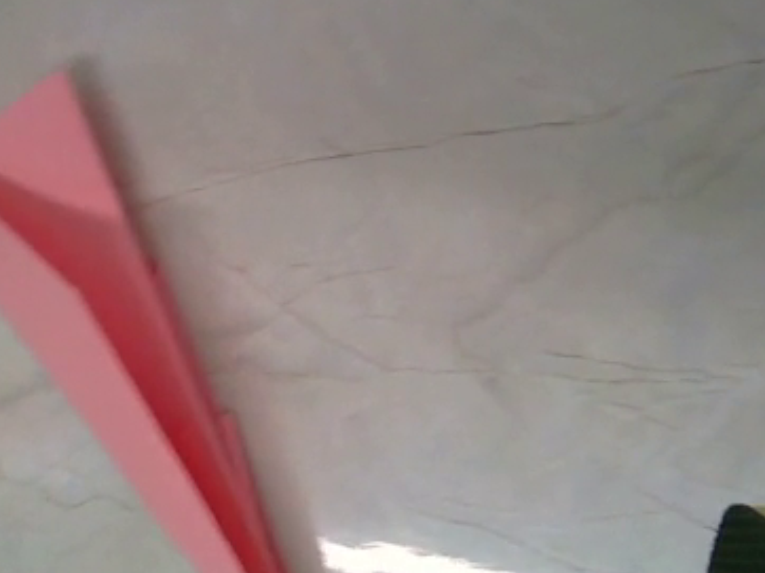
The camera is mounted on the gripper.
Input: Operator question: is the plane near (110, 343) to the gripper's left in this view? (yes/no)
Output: yes
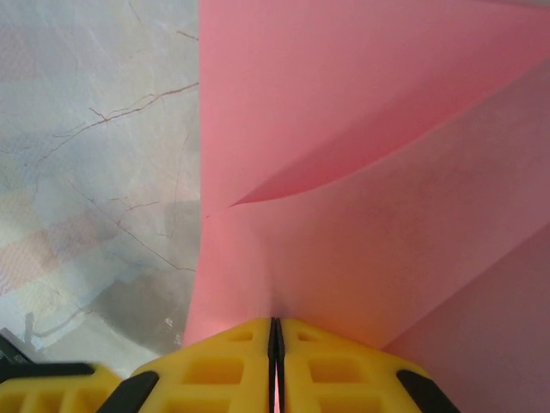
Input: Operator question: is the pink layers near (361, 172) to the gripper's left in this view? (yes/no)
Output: no
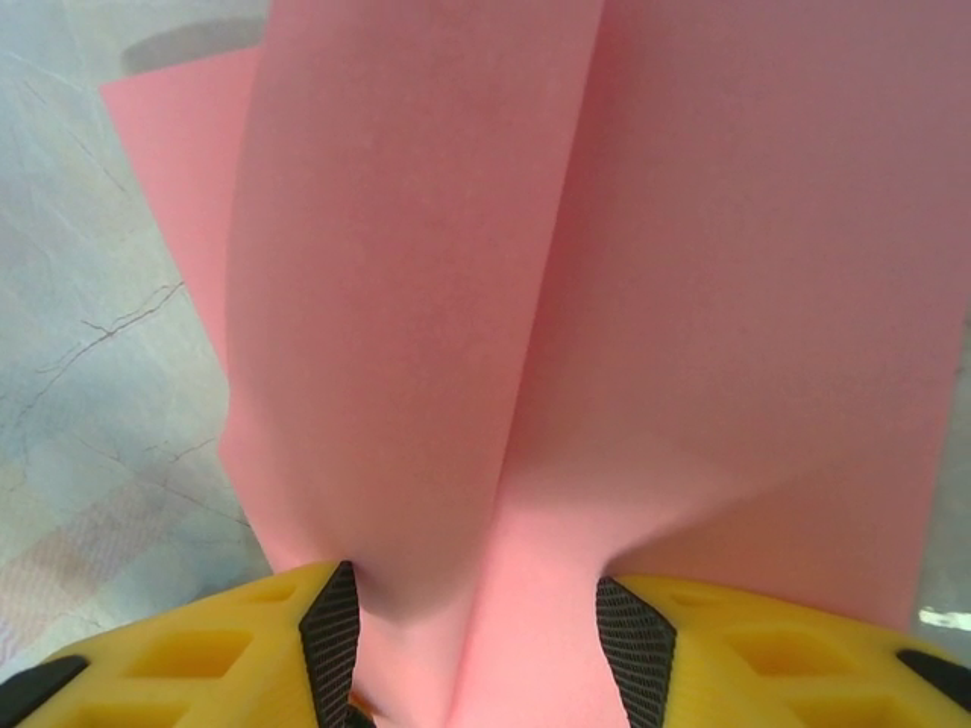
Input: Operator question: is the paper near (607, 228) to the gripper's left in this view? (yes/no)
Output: no
